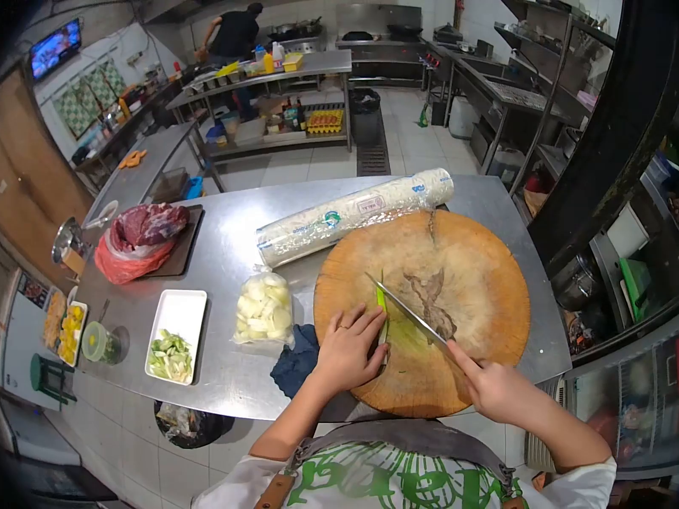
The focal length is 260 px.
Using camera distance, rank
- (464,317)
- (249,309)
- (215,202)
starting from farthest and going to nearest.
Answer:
1. (215,202)
2. (249,309)
3. (464,317)

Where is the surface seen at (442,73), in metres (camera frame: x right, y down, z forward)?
(0.847, -1.547, 1.700)

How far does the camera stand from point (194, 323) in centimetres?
48.3

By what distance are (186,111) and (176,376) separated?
2.693 meters

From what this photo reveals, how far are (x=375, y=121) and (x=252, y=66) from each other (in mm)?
1070

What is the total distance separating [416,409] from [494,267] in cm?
28.5

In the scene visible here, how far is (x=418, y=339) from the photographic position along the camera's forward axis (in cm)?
37.7

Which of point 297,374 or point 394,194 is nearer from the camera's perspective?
point 297,374

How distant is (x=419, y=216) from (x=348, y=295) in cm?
21.6

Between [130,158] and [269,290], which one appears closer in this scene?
[269,290]

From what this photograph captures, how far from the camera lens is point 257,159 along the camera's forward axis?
6.346ft

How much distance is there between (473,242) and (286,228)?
1.203ft

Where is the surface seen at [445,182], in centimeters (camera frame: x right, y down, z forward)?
(24.2, -16.7, 54.9)

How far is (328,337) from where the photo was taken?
371 millimetres

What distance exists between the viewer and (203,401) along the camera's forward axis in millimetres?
402

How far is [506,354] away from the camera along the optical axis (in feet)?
1.091

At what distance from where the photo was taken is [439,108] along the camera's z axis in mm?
2055

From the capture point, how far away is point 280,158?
1937 mm

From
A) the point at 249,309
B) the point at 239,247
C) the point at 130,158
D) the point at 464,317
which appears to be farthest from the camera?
the point at 130,158

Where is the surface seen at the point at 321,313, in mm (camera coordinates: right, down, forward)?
(-30, 94, 413)

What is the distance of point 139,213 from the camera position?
0.544 m

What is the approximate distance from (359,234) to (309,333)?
0.664 feet

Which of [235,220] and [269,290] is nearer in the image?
[269,290]
